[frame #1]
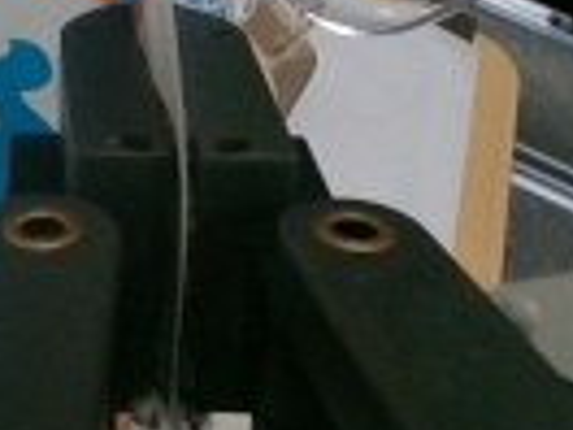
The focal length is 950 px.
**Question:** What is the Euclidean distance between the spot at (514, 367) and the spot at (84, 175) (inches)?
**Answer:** 1.5

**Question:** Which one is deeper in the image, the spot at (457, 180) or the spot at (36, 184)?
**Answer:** spot at (457, 180)

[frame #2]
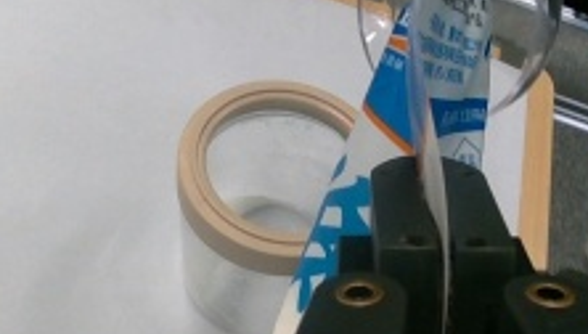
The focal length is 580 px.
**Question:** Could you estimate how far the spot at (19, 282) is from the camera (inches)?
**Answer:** 10.9

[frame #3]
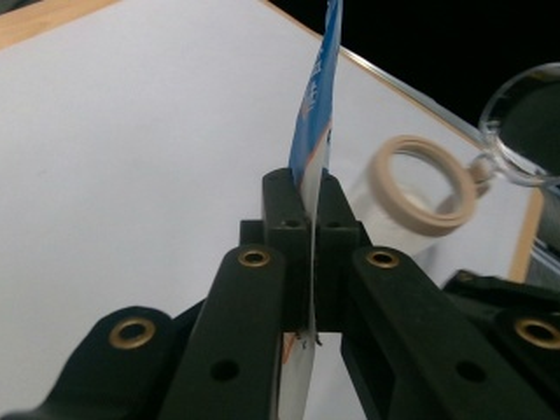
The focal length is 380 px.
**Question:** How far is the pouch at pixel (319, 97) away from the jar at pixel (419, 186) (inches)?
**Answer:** 8.9

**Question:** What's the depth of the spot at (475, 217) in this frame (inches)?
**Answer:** 16.0

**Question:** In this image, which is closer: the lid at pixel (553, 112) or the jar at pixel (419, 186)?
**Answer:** lid

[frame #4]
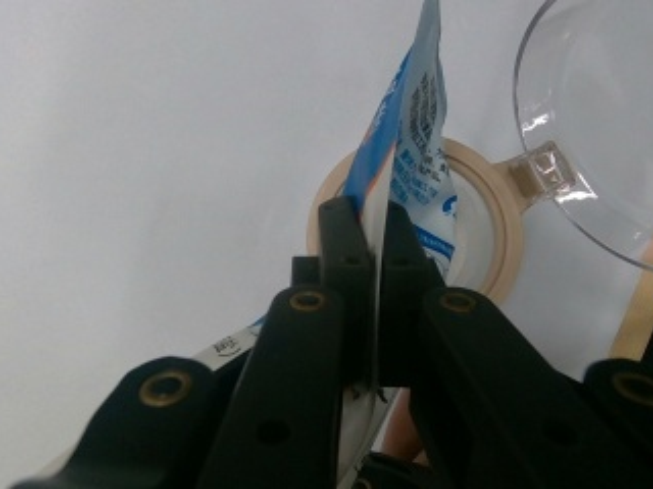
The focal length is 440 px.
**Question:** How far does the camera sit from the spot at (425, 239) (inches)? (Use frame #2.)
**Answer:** 3.4

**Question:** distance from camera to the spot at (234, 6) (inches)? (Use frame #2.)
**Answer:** 15.8

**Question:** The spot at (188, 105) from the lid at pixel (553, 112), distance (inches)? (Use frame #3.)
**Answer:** 11.7

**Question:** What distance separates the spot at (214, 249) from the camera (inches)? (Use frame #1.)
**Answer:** 3.5

